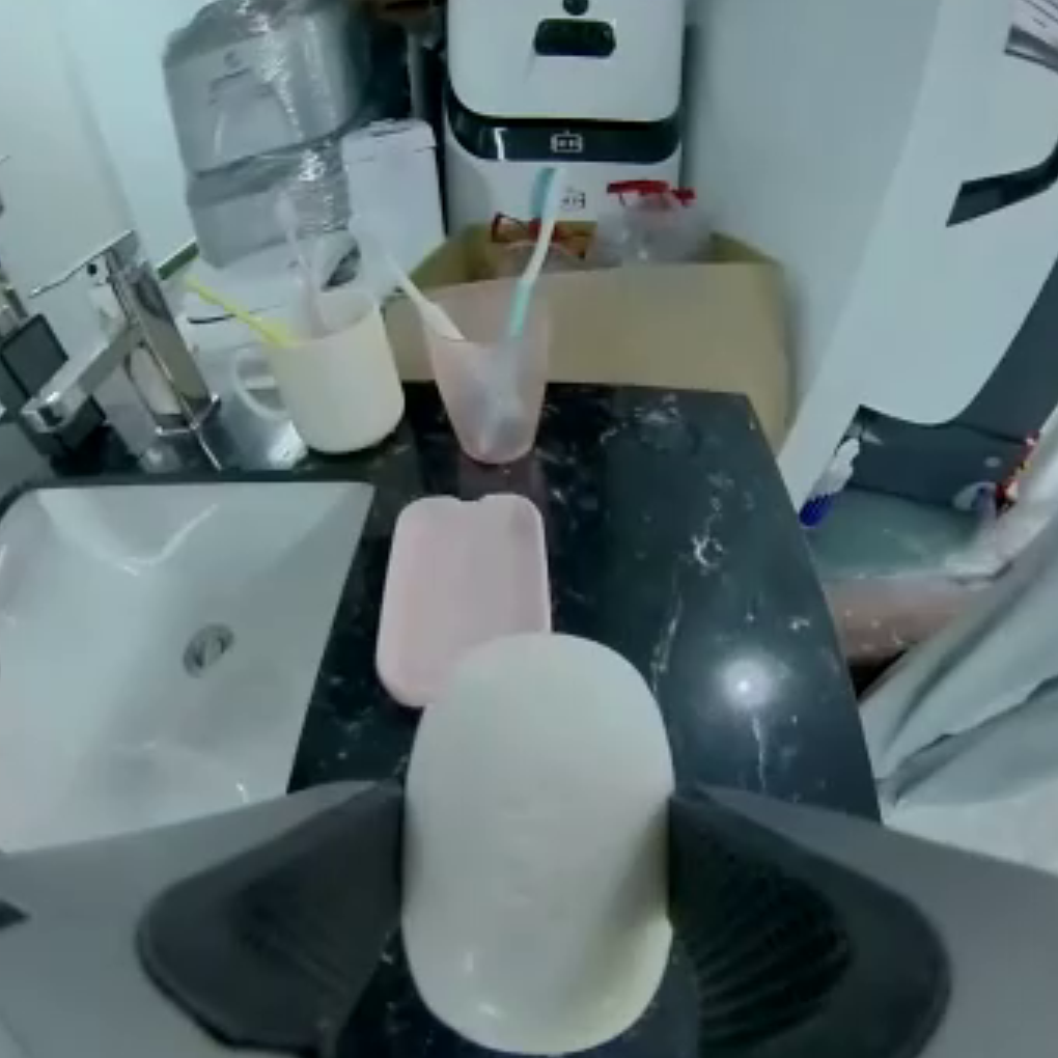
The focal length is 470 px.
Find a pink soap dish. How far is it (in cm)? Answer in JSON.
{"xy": [462, 599], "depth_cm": 25.1}
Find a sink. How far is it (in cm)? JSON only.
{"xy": [144, 670], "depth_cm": 38.9}
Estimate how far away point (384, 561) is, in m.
0.276
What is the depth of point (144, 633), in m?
0.408
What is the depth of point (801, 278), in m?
0.590
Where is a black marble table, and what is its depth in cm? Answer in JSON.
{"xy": [720, 577], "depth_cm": 27.2}
